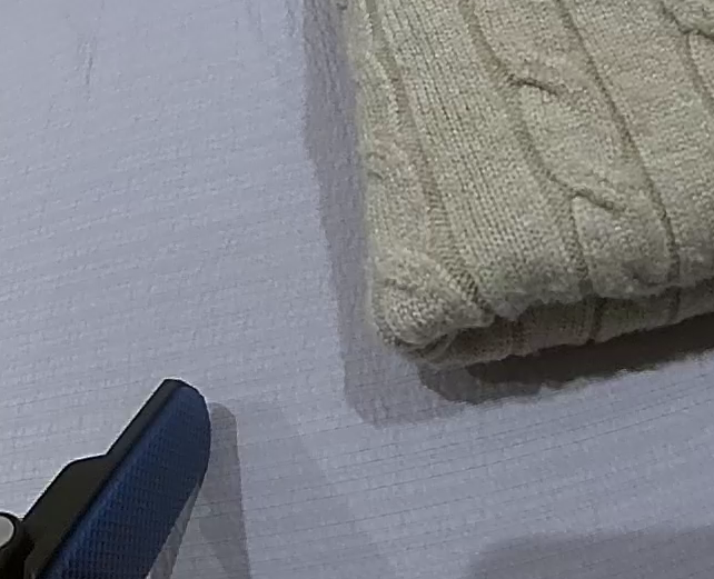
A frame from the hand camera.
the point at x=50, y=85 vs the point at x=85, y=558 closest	the point at x=85, y=558
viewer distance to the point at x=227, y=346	0.130 m
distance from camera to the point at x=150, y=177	0.153 m
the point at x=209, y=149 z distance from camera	0.154 m
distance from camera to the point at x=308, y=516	0.112 m
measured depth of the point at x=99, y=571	0.083 m
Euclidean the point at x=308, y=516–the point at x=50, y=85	0.138 m
